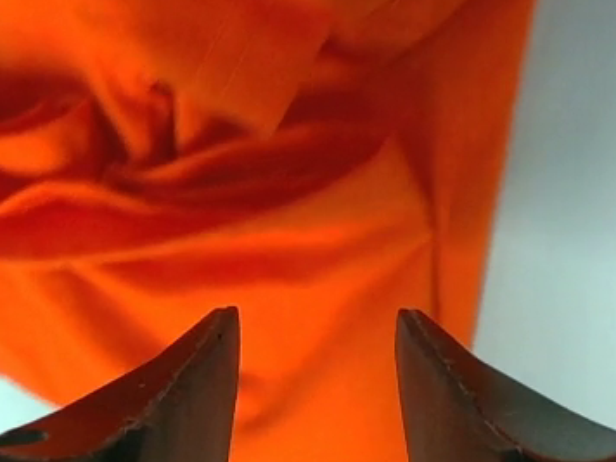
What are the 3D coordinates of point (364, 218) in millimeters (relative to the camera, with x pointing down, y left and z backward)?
(-3, -14, -169)

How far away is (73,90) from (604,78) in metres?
0.141

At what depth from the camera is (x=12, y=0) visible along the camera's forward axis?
0.591ft

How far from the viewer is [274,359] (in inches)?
8.71

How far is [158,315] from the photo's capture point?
22.5 centimetres

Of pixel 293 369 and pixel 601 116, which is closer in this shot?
pixel 601 116

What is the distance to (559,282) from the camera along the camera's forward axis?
0.174 meters

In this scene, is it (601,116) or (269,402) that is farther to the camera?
(269,402)

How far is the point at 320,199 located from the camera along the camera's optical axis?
0.169 metres

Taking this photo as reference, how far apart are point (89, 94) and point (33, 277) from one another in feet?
0.257

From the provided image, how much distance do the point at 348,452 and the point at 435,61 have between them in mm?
144

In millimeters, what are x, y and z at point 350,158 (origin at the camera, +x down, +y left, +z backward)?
(-18, -10, -166)

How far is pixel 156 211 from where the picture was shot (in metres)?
0.195

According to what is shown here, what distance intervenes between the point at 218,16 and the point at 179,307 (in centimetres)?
10.7

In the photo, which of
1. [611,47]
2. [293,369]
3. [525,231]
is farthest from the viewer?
[293,369]

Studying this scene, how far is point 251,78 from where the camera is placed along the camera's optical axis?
0.142 m

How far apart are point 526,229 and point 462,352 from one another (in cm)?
6.7

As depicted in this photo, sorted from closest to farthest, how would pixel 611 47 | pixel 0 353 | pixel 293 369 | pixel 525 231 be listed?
pixel 611 47 < pixel 525 231 < pixel 293 369 < pixel 0 353

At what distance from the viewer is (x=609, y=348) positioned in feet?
0.596

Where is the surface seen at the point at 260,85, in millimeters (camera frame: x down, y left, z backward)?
(-31, 10, -143)

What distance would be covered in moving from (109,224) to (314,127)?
0.243 ft

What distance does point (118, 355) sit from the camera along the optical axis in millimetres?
246

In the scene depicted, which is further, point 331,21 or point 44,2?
point 44,2
